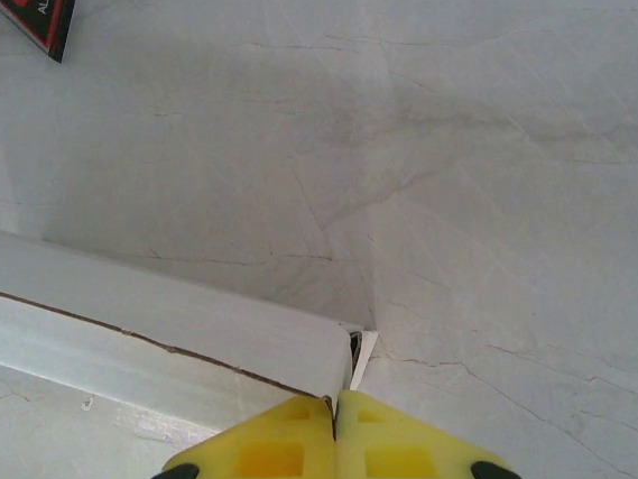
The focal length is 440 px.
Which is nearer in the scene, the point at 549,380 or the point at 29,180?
the point at 549,380

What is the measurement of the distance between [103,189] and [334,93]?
5.57 inches

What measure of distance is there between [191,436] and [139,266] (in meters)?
0.10

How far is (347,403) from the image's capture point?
0.08m

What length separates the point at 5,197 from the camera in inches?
10.44

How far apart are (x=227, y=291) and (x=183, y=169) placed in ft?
0.24

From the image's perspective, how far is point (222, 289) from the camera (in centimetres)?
23.6

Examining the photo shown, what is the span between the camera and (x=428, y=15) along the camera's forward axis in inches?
9.00

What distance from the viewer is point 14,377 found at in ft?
0.84

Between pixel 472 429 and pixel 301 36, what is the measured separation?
221mm

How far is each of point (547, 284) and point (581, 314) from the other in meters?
0.02

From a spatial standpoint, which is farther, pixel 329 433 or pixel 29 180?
pixel 29 180

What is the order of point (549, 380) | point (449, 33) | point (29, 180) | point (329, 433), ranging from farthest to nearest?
point (29, 180)
point (449, 33)
point (549, 380)
point (329, 433)

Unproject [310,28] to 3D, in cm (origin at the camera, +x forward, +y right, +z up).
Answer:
(23.9, -0.5, 11.4)

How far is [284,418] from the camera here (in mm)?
77

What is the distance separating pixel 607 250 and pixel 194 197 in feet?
0.69

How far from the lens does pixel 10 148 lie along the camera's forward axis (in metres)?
0.27

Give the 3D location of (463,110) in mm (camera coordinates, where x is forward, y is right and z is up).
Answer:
(222, 73, 65)

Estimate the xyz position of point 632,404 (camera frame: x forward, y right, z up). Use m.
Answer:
(0.198, 0.146, -0.077)

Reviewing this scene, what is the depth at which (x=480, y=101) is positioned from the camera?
0.22 m

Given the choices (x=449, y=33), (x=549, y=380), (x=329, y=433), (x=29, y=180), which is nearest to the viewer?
(x=329, y=433)

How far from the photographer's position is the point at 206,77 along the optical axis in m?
0.25

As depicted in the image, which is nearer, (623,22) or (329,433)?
(329,433)
